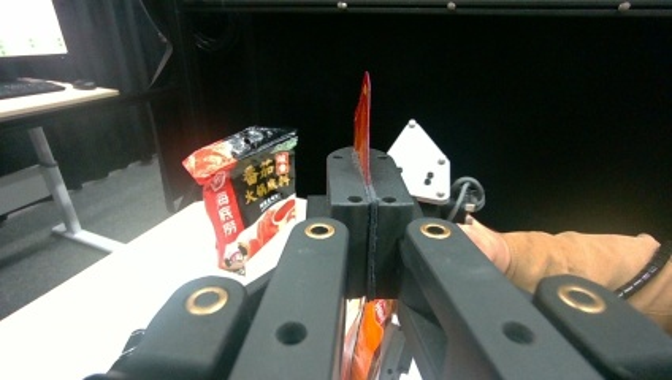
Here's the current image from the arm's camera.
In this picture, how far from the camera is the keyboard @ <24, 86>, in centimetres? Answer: Maybe 127.1 centimetres.
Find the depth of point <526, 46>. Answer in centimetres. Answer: Roughly 86.5 centimetres from the viewpoint.
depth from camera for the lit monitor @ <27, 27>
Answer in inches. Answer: 53.8 inches or so.
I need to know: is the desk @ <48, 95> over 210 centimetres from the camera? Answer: No
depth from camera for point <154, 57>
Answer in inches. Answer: Roughly 94.1 inches.
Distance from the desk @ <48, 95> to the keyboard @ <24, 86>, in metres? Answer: Somewhere around 0.177 metres.
